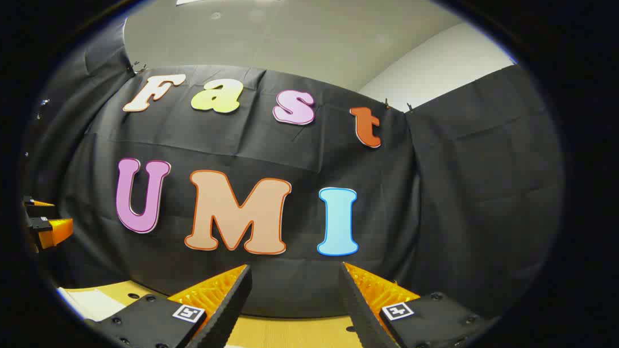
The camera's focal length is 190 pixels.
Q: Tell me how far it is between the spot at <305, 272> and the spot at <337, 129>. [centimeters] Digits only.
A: 69.0
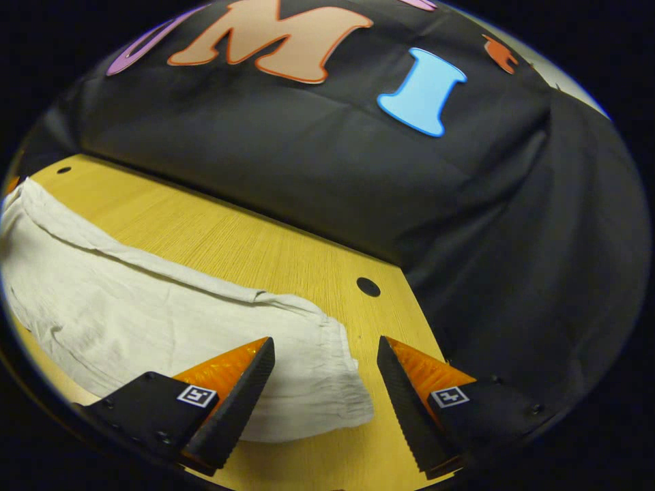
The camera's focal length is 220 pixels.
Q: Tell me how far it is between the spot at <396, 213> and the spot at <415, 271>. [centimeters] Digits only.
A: 22.4
